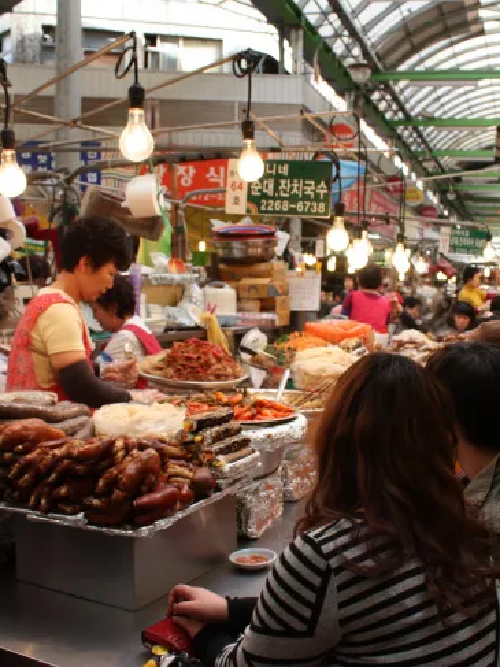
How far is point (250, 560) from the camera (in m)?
2.566
